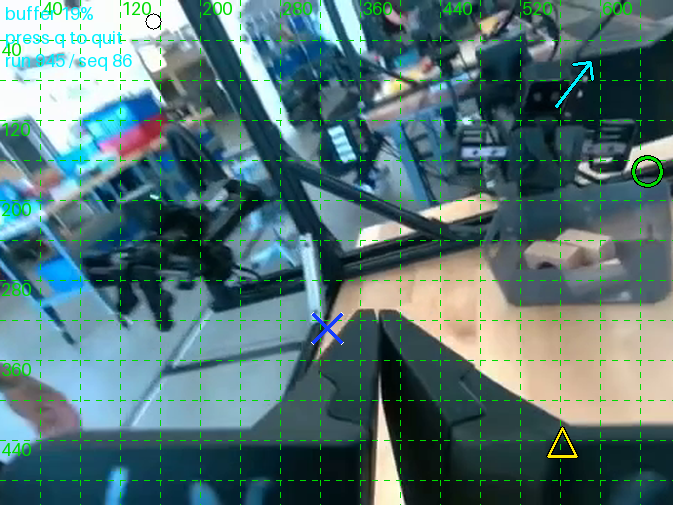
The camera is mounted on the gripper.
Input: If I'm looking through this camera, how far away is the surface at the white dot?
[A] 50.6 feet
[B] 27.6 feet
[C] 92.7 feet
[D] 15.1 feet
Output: [D] 15.1 feet
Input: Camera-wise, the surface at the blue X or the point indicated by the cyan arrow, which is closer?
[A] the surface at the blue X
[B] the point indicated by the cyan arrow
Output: [A] the surface at the blue X
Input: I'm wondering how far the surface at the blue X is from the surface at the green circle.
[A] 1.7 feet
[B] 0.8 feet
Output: [A] 1.7 feet
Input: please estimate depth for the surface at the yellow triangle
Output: 0.1 feet
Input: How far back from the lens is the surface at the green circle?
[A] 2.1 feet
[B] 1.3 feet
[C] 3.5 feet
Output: [A] 2.1 feet
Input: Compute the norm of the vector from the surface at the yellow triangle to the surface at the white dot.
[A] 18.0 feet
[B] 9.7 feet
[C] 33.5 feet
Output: [A] 18.0 feet
